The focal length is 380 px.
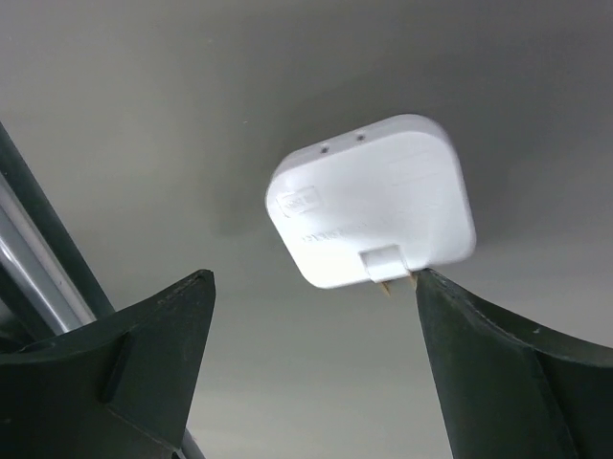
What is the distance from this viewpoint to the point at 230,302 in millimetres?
188

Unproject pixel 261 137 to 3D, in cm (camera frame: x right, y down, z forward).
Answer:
(-1.8, -3.4, 13.5)

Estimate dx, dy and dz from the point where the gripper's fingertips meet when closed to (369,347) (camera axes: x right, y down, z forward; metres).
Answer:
(0.029, 0.041, 0.042)

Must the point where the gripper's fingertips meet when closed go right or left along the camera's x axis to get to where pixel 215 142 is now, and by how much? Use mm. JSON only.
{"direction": "left", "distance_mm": 37}

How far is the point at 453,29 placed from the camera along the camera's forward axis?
0.353 feet

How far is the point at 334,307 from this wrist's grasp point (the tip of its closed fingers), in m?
0.036

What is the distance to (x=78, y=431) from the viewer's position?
67 mm

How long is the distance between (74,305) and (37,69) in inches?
5.19

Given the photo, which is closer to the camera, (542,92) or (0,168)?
(542,92)

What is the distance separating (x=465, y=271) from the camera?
0.511 ft

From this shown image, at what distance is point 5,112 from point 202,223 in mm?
86

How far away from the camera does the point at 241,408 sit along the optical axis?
245 mm

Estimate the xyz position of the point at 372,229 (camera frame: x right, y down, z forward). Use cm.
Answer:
(2.1, 0.0, 13.0)

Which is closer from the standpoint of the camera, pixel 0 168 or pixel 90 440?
pixel 90 440

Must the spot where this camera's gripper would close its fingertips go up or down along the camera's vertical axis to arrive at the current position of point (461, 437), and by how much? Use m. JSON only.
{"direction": "down", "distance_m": 0.039}

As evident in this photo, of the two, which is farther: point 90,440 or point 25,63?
point 25,63

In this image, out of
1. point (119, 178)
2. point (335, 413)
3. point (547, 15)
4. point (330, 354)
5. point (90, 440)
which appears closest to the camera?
point (90, 440)

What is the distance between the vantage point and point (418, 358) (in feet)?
0.627

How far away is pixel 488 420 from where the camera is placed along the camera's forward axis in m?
0.087

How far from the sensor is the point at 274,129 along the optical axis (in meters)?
0.133

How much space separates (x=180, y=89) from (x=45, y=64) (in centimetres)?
5.0

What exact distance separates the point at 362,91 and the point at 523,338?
0.279 ft

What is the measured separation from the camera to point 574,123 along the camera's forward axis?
0.117 metres

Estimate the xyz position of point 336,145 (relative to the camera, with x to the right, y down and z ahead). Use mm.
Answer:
(8, -27, 120)

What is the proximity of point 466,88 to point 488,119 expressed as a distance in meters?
0.013

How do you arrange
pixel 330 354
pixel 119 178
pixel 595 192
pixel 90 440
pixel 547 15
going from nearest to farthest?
pixel 90 440, pixel 547 15, pixel 595 192, pixel 119 178, pixel 330 354

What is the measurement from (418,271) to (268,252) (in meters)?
0.064
